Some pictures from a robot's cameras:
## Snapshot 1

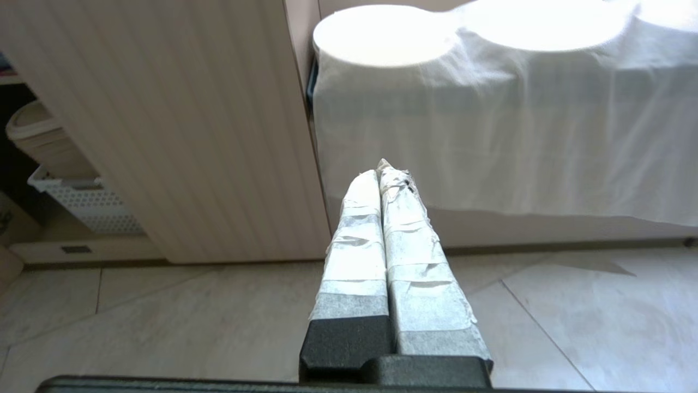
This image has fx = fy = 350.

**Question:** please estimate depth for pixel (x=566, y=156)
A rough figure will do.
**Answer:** 60 centimeters

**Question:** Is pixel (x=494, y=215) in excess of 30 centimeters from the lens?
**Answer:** Yes

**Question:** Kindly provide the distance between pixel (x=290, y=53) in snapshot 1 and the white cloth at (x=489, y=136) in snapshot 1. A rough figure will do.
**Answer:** 35 centimeters

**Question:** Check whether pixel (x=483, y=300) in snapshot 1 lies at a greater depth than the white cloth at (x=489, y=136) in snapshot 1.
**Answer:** Yes

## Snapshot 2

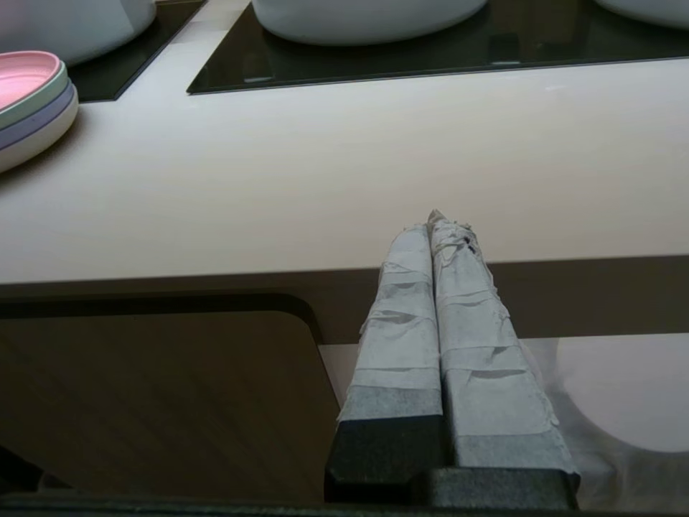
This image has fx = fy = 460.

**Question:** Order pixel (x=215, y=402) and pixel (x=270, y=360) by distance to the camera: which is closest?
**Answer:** Pixel (x=270, y=360)

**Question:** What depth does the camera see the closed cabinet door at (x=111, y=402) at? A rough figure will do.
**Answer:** 44 centimeters

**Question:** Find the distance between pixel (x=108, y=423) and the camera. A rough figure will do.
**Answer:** 48 centimeters

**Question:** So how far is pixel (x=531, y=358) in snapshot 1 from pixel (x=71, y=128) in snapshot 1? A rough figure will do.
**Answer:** 92 centimeters

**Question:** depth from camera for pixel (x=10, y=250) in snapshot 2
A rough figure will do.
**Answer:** 34 centimeters

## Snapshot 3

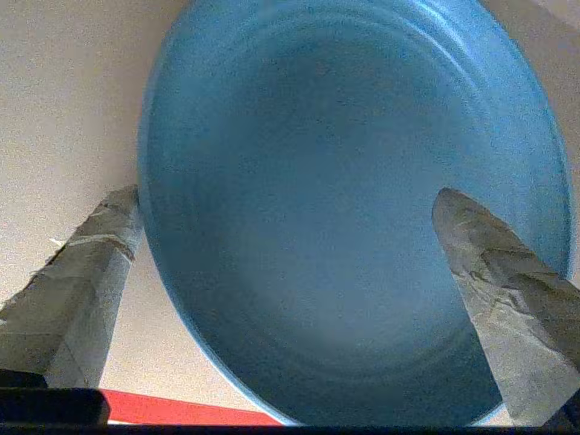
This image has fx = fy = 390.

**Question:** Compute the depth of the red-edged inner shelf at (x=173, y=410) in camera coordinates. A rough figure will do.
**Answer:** 13 centimeters

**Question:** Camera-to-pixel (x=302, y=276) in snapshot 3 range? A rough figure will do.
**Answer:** 15 centimeters

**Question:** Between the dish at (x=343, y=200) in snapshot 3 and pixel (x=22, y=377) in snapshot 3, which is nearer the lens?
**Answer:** Pixel (x=22, y=377) in snapshot 3

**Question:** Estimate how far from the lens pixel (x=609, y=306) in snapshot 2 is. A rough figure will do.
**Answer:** 29 centimeters

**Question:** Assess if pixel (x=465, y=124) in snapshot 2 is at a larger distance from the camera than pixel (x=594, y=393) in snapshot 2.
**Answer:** No

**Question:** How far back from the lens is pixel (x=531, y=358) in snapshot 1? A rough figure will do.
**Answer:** 68 centimeters

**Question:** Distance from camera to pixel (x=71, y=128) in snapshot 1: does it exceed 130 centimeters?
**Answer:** No

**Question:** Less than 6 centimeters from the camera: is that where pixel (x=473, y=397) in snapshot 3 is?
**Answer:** No

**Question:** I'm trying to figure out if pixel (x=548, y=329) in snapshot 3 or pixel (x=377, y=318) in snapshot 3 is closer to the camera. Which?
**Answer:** Pixel (x=548, y=329) in snapshot 3

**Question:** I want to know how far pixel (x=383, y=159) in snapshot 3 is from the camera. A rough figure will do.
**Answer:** 18 centimeters

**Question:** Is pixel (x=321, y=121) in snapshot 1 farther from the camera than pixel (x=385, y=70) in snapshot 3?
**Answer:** Yes

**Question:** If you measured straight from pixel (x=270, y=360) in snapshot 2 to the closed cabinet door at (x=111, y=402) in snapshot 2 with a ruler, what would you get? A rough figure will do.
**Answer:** 18 centimeters

